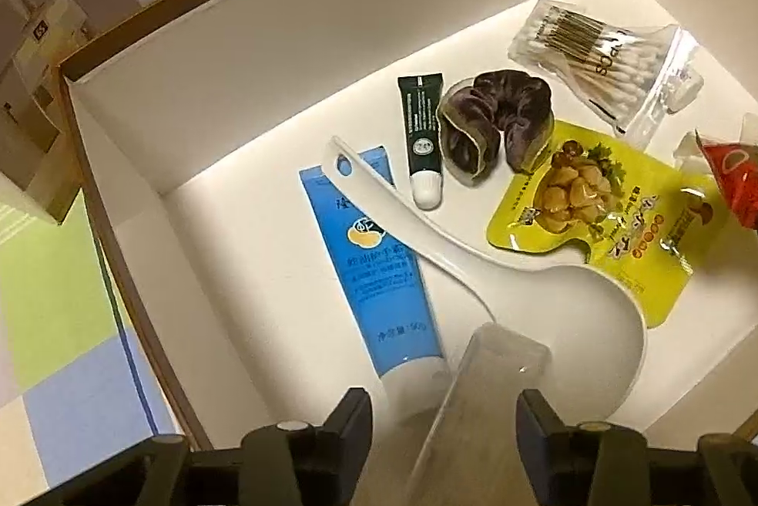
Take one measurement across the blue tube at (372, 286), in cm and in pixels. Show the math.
True size ≈ 3.5 cm
Endpoints: (346, 297), (418, 269)
Size in pixels = √((418 − 346)² + (297 − 269)²) = 77 px
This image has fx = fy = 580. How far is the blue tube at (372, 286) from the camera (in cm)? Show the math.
Depth = focal length × true size / size in pixels = 580 × 3.5 / 77 = 26.4 cm
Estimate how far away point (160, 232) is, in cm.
23.8
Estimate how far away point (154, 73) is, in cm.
21.6
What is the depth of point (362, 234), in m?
0.267
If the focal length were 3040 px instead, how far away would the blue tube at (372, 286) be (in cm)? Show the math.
Depth = focal length × true size / size in pixels = 3040 × 3.5 / 77 = 138.2 cm
